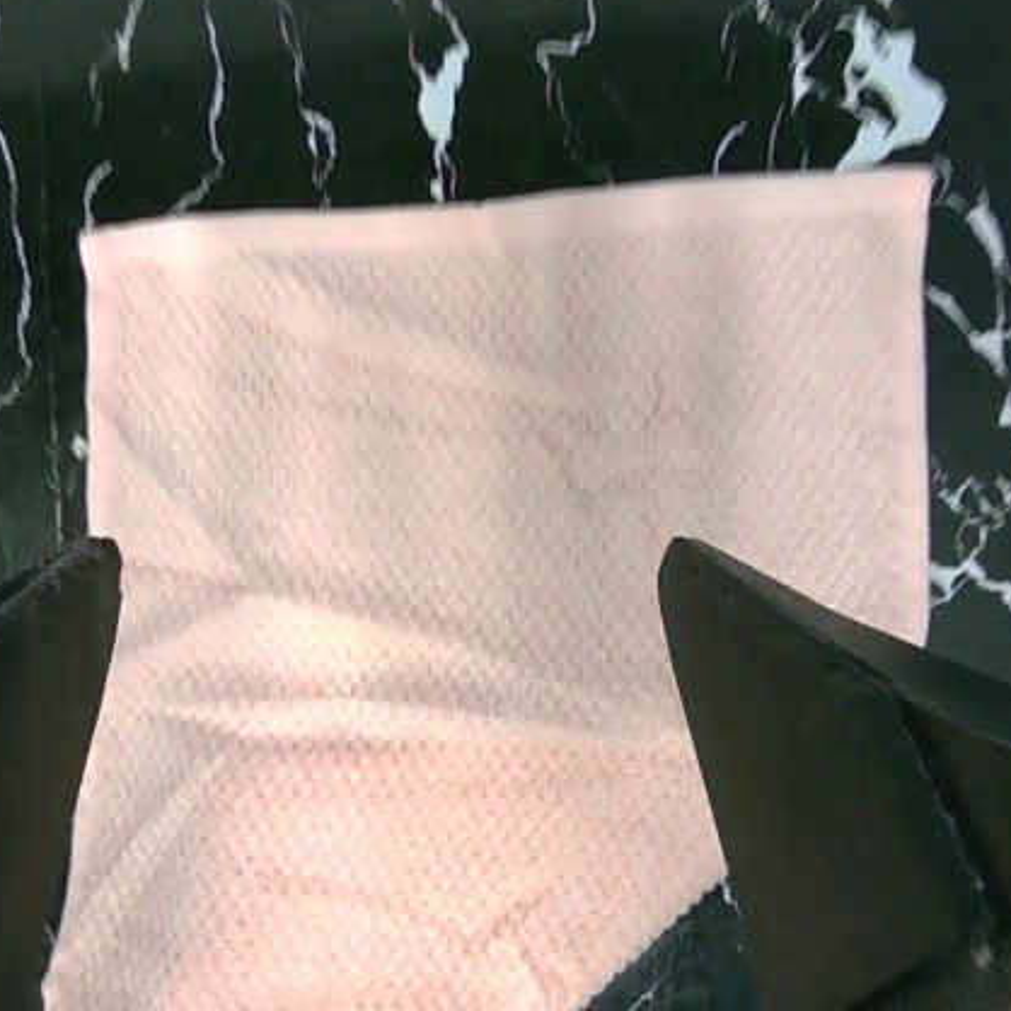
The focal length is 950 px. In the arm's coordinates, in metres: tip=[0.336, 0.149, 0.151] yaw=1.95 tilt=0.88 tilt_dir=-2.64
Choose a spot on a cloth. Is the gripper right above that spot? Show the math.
Cloth: pixel (402, 443)
Spot straight below the gripper: (466, 506)
Offset right in the image ~ -0.019 m
Offset up in the image ~ 0.019 m
Image right, in the arm's axes = (cos(yaw), sin(yaw)) = (cos(1.95), sin(1.95)) = (-0.370, 0.929)
Image up, in the arm's axes = (-sin(yaw), cos(yaw)) = (-0.929, -0.370)
Move = offset right * image right + offset up * image up = -0.019 * (-0.370, 0.929) + 0.019 * (-0.929, -0.370) = (-0.011, -0.025) m
New position = tip + move = (0.336, 0.149) + (-0.011, -0.025) = (0.325, 0.124) m
Length of the move = sqrt((-0.011)**2 + (-0.025)**2) = 0.027 m
Lined up (within 0.02 m)? 0.027 >= 0.02, so no
